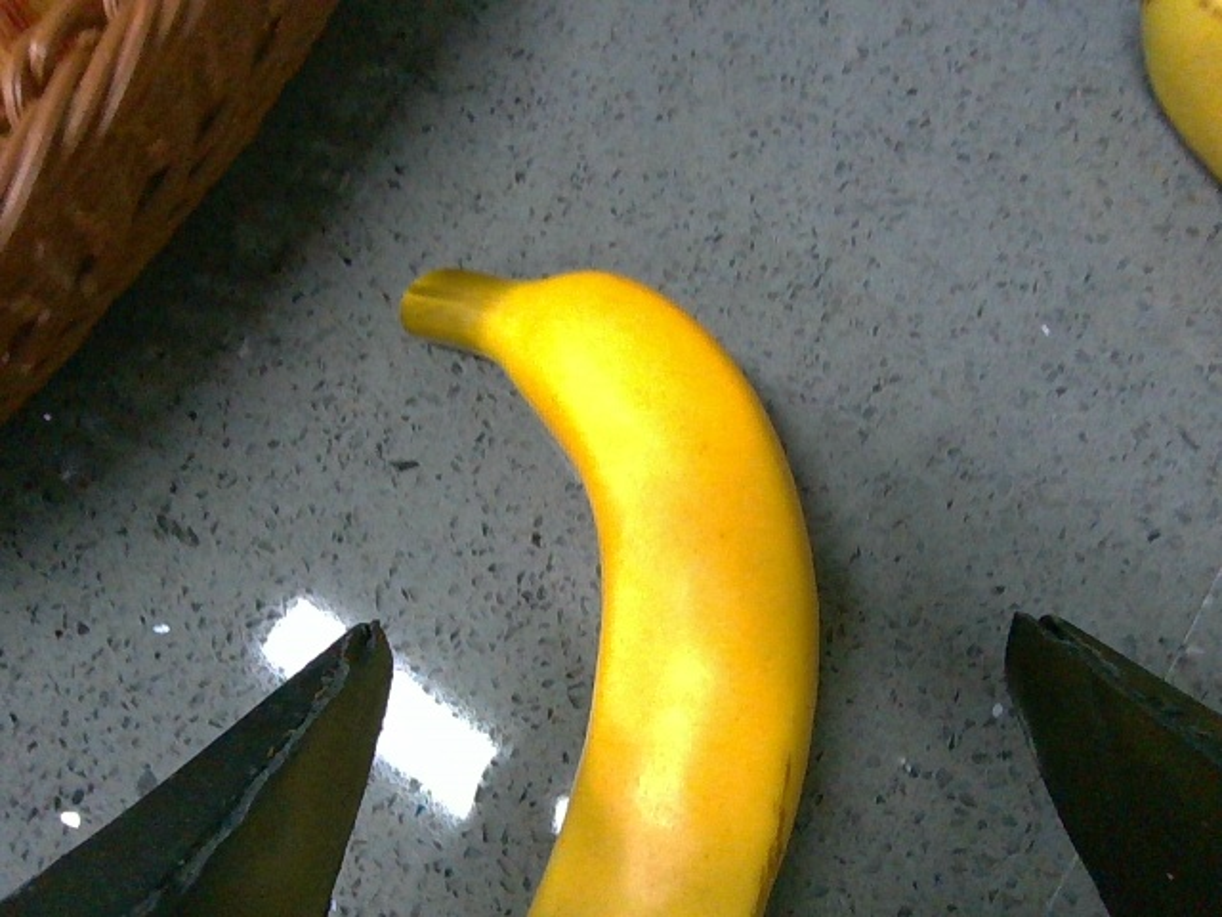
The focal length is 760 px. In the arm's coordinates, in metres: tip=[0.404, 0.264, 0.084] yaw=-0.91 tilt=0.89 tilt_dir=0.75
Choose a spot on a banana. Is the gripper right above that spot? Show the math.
Banana: pixel (688, 633)
Where the gripper would land: (673, 653)
Offset right in the picture: about 0.002 m
Offset up in the picture: about 0.003 m
Picture right, in the arm's axes = (cos(yaw), sin(yaw)) = (cos(-0.91), sin(-0.91)) = (0.614, -0.790)
Picture up, in the arm's axes = (-sin(yaw), cos(yaw)) = (0.790, 0.614)
Move = offset right * picture right + offset up * picture up = 0.002 * (0.614, -0.790) + 0.003 * (0.790, 0.614) = (0.004, 0.000) m
Target = tip + move = (0.404, 0.264) + (0.004, 0.000) = (0.408, 0.264) m
Length of the move = sqrt(0.004^2 + 0.000^2) = 0.004 m
Lined up (within 0.02 m)? 0.004 < 0.02, so yes
